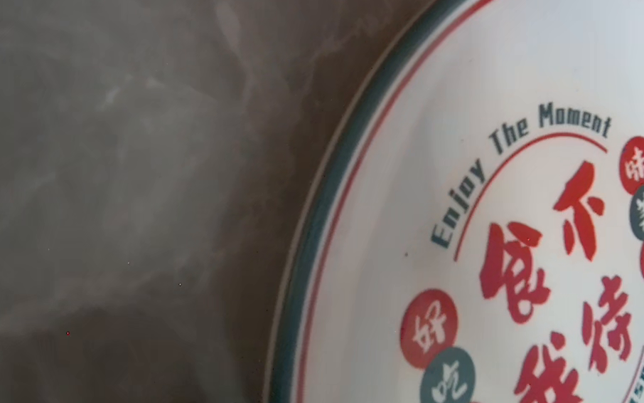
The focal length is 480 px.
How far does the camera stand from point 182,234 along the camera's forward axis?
99 mm

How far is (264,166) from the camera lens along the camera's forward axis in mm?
105

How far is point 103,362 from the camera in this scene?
9.6 cm

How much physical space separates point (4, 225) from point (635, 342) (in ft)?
0.604

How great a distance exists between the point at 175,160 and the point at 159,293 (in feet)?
0.081

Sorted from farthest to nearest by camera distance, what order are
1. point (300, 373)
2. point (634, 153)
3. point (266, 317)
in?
point (634, 153) > point (266, 317) > point (300, 373)

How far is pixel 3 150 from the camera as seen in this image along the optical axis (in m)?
0.086

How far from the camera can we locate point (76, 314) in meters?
0.093

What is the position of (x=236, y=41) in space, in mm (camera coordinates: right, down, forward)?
(-18, -32, 100)

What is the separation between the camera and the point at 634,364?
0.161m

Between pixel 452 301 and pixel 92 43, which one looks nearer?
pixel 92 43

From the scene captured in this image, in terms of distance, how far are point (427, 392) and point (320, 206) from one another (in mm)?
64

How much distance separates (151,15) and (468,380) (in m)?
0.113

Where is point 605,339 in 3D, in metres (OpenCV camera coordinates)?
(0.094, 0.042, 0.153)

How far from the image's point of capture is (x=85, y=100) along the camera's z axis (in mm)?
90

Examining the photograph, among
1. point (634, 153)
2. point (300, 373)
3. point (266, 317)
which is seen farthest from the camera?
point (634, 153)

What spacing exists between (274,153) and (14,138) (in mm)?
46

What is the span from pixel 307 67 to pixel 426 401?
83mm

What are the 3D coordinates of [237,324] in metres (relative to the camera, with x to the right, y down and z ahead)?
(-0.018, 0.024, 0.106)

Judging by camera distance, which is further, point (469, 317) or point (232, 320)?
point (469, 317)

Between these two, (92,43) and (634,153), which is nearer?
(92,43)

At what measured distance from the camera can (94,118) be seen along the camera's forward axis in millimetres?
91

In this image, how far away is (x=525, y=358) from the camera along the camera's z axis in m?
0.138
